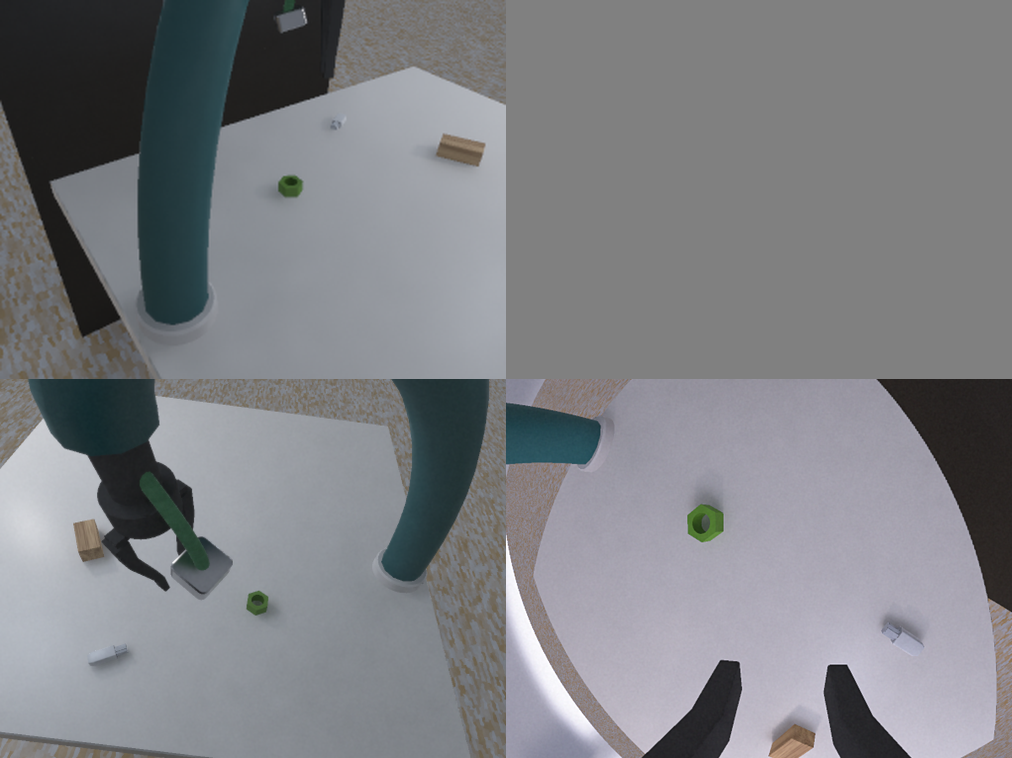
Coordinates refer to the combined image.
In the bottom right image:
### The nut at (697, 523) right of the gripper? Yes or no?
No.

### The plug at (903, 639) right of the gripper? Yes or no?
Yes.

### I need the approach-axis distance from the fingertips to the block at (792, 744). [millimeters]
113 millimeters in the pointing direction.

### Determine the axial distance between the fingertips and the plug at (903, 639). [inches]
4.3 inches or so.

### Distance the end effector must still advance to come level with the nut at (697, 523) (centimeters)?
Roughly 15.0 centimeters.

